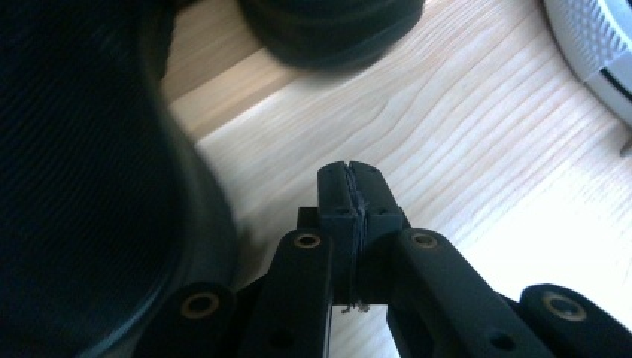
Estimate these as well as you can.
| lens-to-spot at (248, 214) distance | 15 cm |
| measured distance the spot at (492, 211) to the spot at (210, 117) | 14 cm |
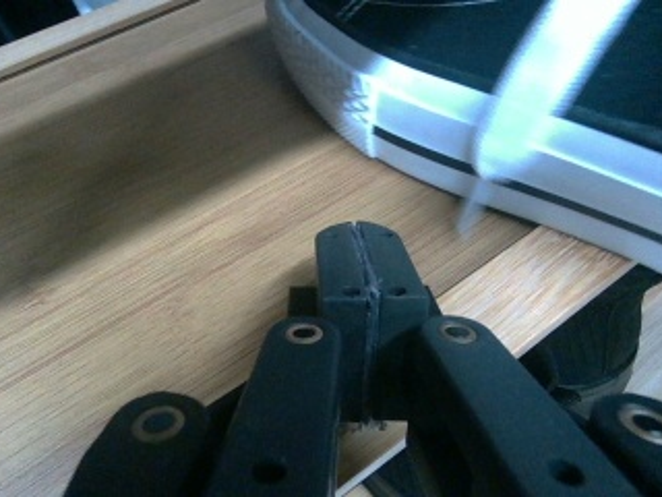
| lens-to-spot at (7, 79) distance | 19 cm |
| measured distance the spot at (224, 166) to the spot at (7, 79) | 12 cm |
